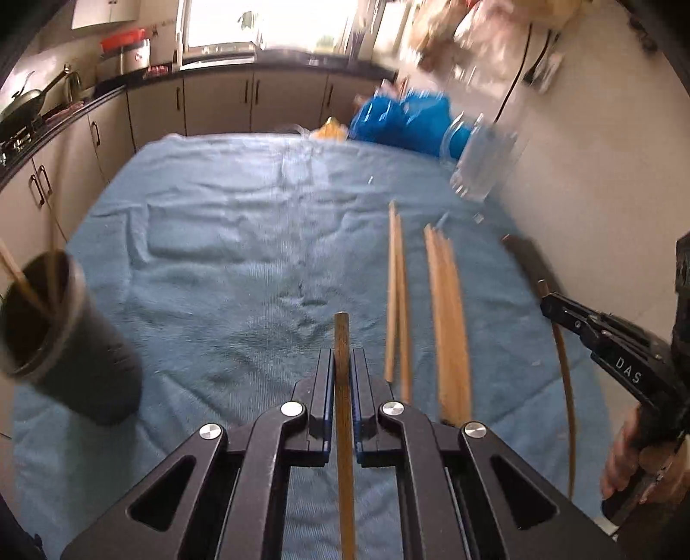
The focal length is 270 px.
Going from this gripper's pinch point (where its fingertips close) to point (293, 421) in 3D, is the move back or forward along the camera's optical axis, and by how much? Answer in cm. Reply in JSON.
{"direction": "back", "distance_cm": 5.5}

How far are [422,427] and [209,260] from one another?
9.02 inches

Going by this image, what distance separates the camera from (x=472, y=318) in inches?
10.00

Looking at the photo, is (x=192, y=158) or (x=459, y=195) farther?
(x=459, y=195)

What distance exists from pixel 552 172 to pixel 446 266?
41.9 cm

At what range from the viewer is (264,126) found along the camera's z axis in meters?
1.175

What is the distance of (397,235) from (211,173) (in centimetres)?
27.0

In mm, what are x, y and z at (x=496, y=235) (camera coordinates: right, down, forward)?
(249, -85, 372)

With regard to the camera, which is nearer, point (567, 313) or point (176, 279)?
point (567, 313)

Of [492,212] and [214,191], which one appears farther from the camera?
[492,212]

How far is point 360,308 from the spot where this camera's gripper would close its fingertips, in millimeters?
106

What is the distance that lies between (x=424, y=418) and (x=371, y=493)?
0.118 metres

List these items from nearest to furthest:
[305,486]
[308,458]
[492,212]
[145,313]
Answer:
[308,458] < [305,486] < [145,313] < [492,212]

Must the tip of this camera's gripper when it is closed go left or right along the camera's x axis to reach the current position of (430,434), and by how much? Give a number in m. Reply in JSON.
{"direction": "right", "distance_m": 0.026}

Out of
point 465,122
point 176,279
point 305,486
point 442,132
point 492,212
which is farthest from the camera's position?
point 442,132

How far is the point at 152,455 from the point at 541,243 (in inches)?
27.60

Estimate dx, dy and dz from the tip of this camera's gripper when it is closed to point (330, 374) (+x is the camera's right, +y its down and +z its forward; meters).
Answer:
(-0.005, 0.000, -0.028)

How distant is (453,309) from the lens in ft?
0.821

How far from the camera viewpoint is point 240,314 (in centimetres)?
20.4

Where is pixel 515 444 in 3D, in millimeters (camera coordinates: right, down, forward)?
(158, 143, 171)

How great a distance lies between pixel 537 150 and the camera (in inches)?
16.63

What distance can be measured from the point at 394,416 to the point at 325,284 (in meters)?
0.174

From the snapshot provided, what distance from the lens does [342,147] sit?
0.439 metres

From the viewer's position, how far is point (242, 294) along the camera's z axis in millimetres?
215

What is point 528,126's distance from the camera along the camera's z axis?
1.403ft

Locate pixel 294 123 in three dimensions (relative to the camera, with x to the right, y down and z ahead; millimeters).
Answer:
(-252, -874, 1194)

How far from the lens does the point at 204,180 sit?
1.000 ft
